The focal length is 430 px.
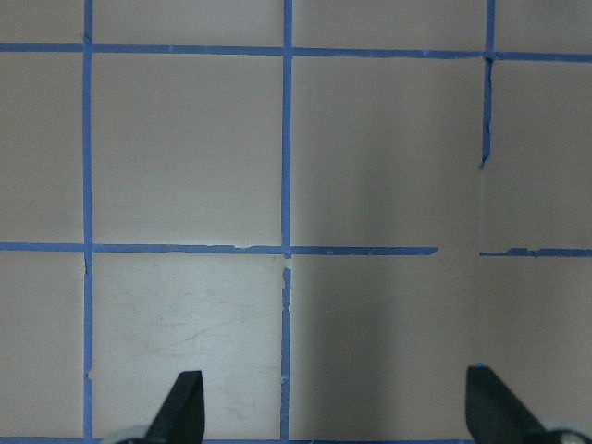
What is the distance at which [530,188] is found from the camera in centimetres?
52.7

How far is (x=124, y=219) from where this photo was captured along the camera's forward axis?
51.9 centimetres

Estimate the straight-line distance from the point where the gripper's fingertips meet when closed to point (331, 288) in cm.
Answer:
36.7

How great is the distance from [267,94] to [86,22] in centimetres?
23.3

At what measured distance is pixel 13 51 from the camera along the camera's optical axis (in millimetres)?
511

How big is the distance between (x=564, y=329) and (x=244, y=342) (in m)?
0.397

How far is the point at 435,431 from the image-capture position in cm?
53.2

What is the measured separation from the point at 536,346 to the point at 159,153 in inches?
20.49

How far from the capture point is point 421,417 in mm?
531

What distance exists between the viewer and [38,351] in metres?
0.521

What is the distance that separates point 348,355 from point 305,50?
1.231 feet

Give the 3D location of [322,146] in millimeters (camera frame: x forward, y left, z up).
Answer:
(521, -29, 94)

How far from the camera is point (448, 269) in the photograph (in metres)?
0.527

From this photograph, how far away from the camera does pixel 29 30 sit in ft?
1.677

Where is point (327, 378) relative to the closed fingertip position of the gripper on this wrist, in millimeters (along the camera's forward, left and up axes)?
(368, -24, -133)

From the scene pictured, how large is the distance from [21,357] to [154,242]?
214 mm

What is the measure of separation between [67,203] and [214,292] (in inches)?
8.11

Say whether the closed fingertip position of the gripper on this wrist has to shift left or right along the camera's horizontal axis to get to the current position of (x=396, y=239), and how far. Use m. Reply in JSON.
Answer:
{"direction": "right", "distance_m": 0.107}

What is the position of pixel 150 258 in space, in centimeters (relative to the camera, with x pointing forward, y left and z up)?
(52.1, 18.0, -4.2)

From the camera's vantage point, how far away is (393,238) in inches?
20.68

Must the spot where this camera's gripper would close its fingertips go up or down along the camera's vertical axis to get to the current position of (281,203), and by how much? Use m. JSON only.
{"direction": "up", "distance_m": 0.083}

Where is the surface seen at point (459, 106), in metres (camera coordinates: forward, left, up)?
(0.523, -0.196, 0.143)
